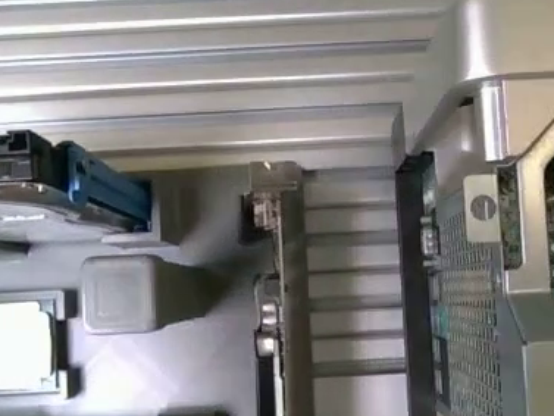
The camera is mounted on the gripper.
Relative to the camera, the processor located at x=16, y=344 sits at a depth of 341mm.
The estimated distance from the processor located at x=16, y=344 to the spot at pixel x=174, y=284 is 150mm.
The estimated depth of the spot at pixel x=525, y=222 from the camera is 200mm.
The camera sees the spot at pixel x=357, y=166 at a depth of 360mm.
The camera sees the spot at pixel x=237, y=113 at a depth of 371mm.
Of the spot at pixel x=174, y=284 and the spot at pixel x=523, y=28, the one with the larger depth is the spot at pixel x=174, y=284.
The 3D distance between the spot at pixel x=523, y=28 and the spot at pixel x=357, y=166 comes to 171mm.
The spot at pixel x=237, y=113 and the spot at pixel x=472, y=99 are 187mm apart.
